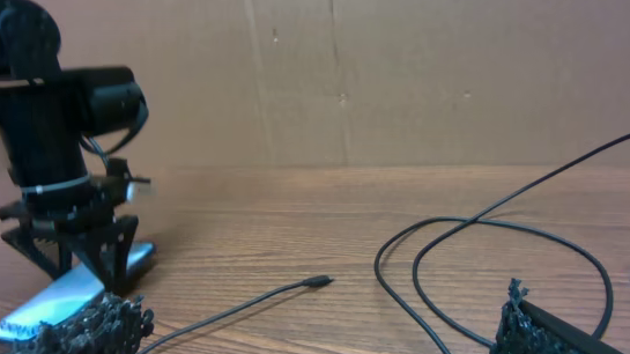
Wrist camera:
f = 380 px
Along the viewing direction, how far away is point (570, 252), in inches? 14.8 inches
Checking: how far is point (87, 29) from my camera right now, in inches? 28.0 inches
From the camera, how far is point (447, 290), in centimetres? 35.3 centimetres
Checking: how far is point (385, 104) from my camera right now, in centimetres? 59.9 centimetres
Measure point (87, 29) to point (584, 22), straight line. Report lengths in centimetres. 81.6 centimetres
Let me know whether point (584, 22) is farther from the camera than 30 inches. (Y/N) N
